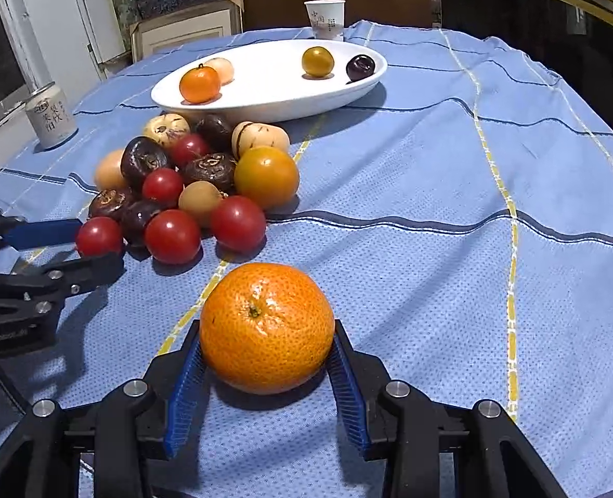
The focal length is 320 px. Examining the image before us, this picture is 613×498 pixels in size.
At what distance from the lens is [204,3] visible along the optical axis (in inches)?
43.55

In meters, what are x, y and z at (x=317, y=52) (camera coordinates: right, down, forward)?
(0.019, -0.218, 0.309)

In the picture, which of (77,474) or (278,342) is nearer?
(77,474)

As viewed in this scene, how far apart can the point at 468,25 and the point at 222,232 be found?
4.415 feet

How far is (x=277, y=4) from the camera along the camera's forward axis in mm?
1095

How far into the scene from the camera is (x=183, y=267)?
16.5cm

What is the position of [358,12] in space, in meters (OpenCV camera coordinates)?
(0.249, -0.975, 1.058)

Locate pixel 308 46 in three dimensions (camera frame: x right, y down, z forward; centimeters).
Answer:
(1.0, -27.6, 37.6)

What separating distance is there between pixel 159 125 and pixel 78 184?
102 mm

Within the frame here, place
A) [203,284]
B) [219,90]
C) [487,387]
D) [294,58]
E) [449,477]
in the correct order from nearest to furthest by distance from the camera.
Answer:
[449,477] < [487,387] < [203,284] < [219,90] < [294,58]

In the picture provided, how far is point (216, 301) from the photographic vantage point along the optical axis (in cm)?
10.0

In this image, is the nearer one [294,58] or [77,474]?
[77,474]

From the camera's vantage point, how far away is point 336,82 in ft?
1.038

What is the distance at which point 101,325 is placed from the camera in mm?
140

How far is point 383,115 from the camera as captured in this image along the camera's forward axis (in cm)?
27.0

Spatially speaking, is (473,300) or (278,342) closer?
(278,342)

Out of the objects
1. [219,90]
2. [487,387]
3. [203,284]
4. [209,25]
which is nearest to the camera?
[487,387]

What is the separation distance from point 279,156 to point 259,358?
0.395 ft

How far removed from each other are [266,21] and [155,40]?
580mm

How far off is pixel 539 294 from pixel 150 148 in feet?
0.869

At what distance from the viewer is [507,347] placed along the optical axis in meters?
0.116

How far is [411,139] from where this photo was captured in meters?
0.227

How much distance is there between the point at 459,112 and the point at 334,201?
17.1 centimetres
